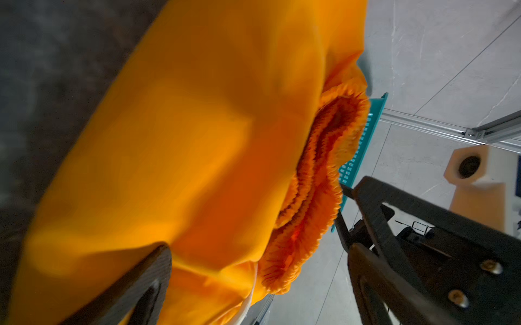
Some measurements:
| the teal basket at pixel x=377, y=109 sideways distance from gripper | right by 26.4 centimeters |
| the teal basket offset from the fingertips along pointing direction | 33.8 centimeters |
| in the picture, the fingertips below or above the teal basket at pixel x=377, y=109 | below |
